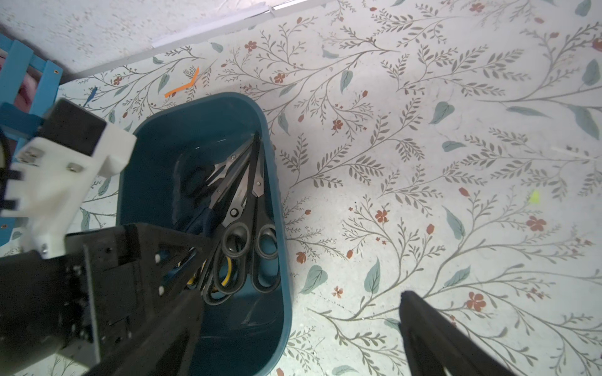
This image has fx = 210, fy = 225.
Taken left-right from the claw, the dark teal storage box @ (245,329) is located 5.7 cm left.
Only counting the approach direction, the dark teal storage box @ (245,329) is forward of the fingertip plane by 7.5 cm.
